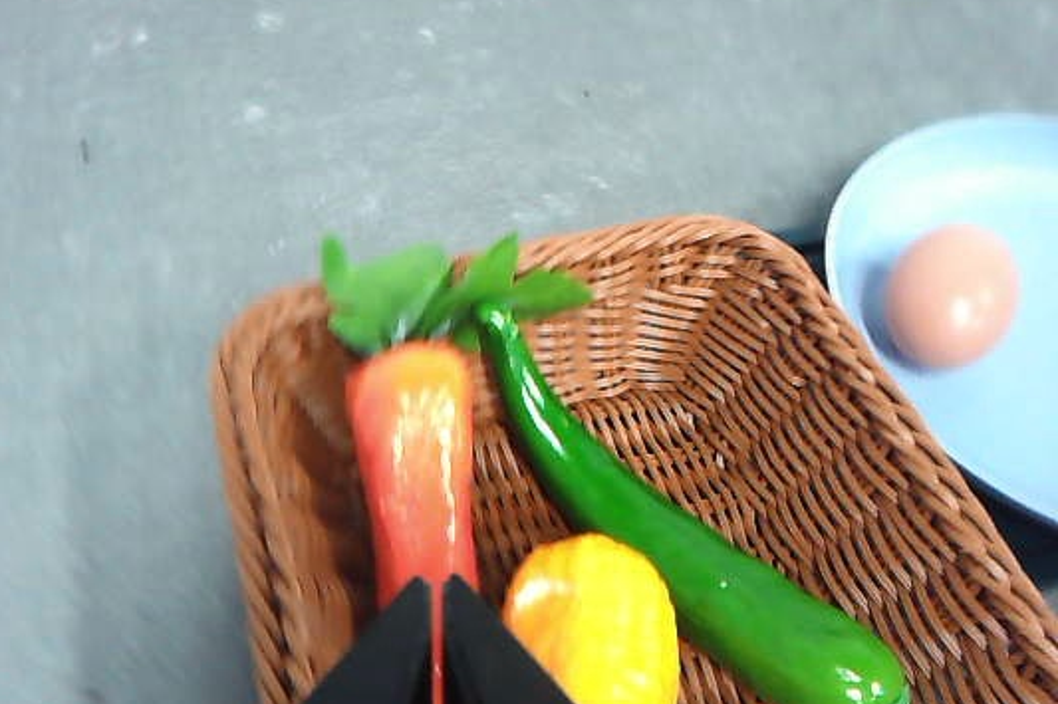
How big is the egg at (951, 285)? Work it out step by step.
Real size ≈ 5.3 cm
Edge pixels: (951, 225), (951, 365)
Size in the image = 365 − 225 = 140 px
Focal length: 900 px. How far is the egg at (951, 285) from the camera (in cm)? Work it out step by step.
Depth = focal length × real size ÷ size in the image = 900 × 5.3 ÷ 140 = 34.1 cm
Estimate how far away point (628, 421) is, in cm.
32.4
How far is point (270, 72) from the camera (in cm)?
45.3
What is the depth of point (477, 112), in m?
0.440
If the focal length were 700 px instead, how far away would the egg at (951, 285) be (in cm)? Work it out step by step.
Depth = focal length × real size ÷ size in the image = 700 × 5.3 ÷ 140 = 26.5 cm
